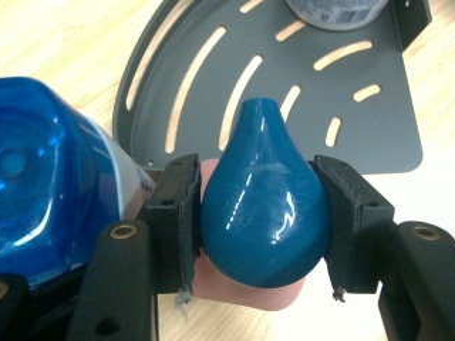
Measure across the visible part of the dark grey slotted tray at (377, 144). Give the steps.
Physical size ~ 22.1 cm
Opposite edges: (121, 83), (409, 86)
Apparent size = sqrt((409 - 121)**2 + (86 - 83)**2) = 288 px
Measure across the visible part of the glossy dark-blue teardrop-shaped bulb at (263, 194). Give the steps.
Physical size ~ 3.8 cm
Opposite edges: (200, 230), (311, 168)
Apparent size = sqrt((311 - 200)**2 + (230 - 168)**2) = 127 px
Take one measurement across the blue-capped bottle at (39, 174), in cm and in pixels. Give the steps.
Physical size ~ 3.9 cm
Opposite edges: (39, 83), (39, 283)
Apparent size = 283 - 83 = 200 px
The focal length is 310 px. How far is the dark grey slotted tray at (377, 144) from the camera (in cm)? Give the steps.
Depth = focal length * physical size / apparent size = 310 * 22.1 / 288 = 23.8 cm
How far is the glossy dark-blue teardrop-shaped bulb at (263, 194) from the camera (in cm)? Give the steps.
Depth = focal length * physical size / apparent size = 310 * 3.8 / 127 = 9.3 cm
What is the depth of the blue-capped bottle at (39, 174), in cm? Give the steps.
Depth = focal length * physical size / apparent size = 310 * 3.9 / 200 = 6.0 cm
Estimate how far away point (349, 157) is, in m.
0.234
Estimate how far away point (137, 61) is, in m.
0.215
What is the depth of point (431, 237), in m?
0.068
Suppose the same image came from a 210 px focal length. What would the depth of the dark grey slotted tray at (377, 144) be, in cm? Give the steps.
Depth = focal length * physical size / apparent size = 210 * 22.1 / 288 = 16.1 cm
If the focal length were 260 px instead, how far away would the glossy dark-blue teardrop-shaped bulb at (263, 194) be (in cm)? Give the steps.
Depth = focal length * physical size / apparent size = 260 * 3.8 / 127 = 7.8 cm
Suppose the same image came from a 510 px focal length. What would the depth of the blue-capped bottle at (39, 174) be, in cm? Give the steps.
Depth = focal length * physical size / apparent size = 510 * 3.9 / 200 = 9.9 cm
